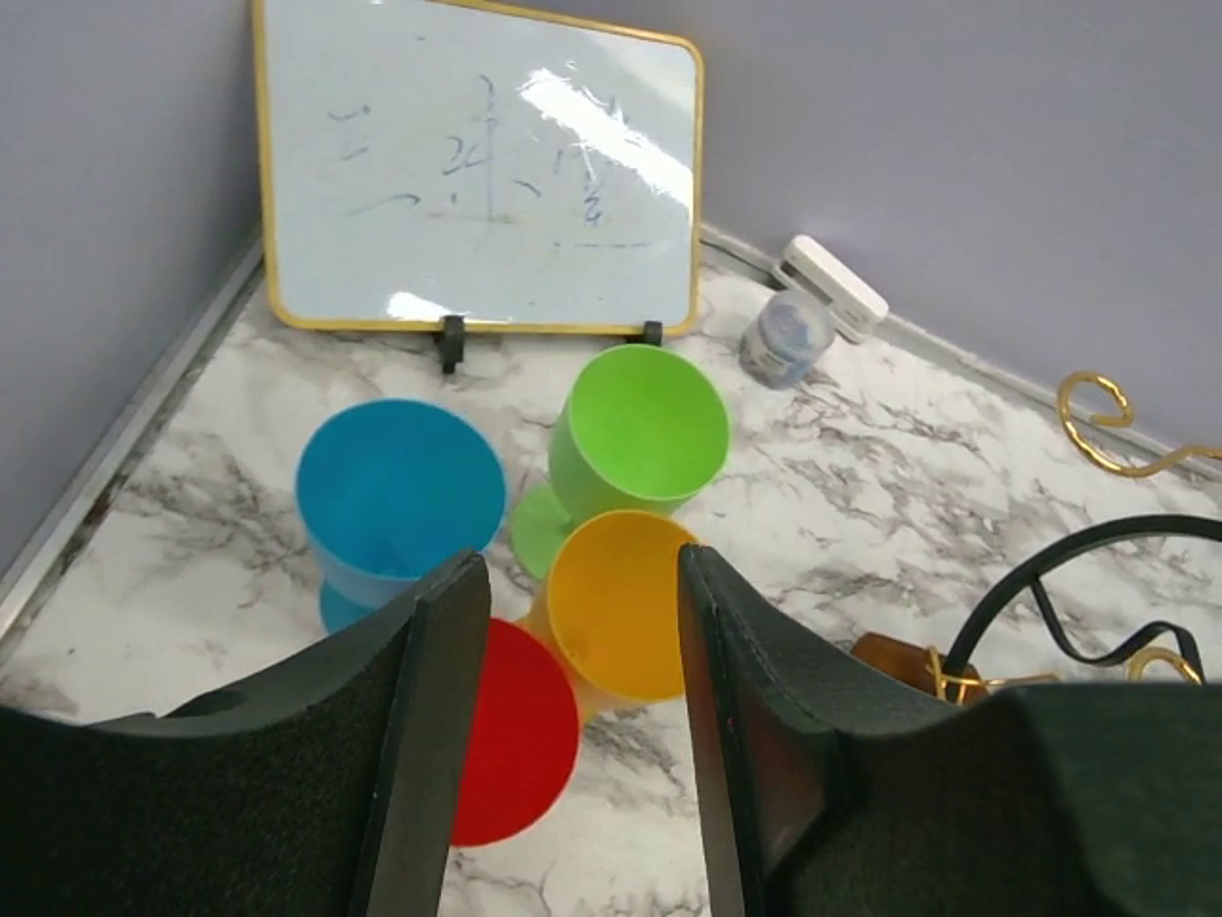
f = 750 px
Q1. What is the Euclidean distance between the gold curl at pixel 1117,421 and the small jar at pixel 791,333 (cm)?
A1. 38.2 cm.

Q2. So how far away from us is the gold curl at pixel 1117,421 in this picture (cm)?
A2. 71.4 cm.

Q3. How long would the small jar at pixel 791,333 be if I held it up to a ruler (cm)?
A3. 7.6 cm.

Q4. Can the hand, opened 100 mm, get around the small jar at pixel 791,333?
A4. Yes.

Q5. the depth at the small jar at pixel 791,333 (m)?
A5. 0.570 m.

